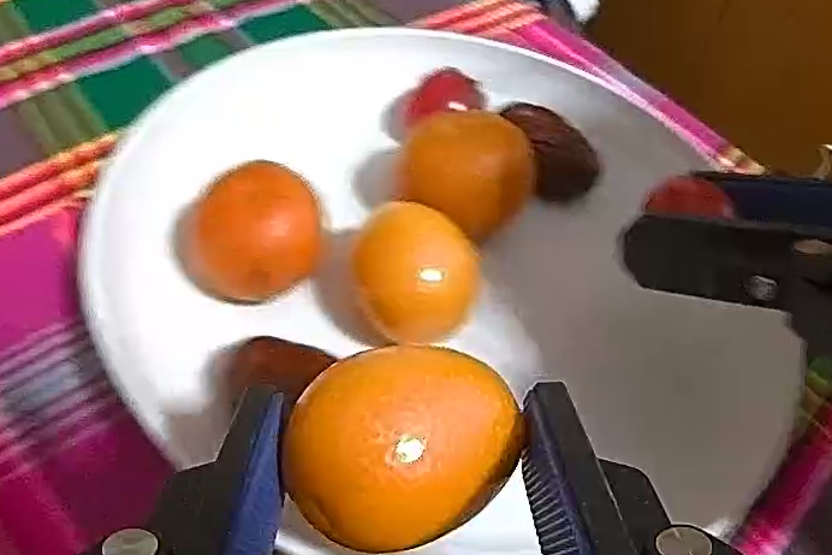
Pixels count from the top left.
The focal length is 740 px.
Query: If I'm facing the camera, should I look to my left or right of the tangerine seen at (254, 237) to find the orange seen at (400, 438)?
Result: left
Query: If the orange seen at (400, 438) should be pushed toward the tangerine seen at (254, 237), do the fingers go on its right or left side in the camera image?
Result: right
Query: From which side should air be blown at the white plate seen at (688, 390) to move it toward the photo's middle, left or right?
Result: right
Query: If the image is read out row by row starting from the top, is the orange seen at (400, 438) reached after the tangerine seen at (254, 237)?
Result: yes
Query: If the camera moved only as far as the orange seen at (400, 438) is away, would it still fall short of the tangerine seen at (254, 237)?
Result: yes
